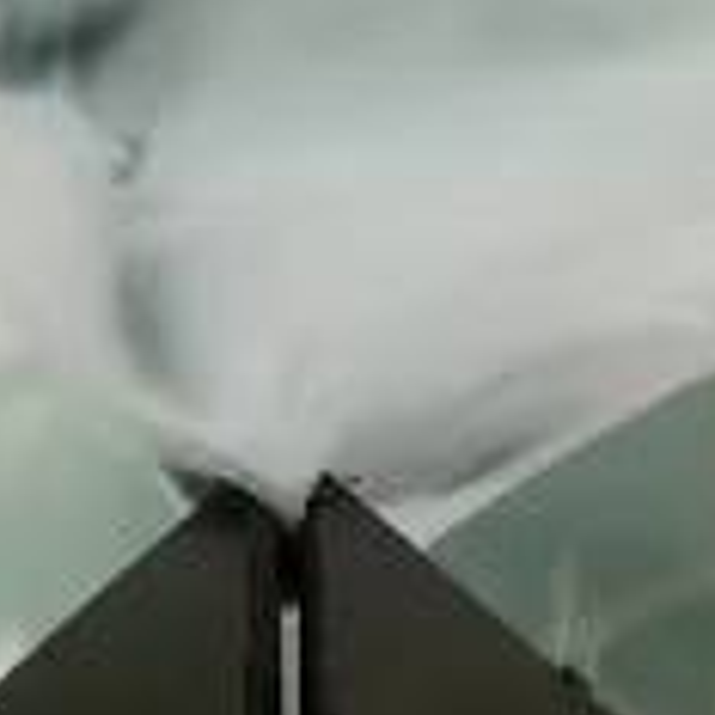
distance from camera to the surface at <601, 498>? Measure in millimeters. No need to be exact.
481
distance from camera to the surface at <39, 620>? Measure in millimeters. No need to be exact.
401
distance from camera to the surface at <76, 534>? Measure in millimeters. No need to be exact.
405
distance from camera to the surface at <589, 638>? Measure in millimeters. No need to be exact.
477
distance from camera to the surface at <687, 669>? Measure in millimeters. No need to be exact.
493
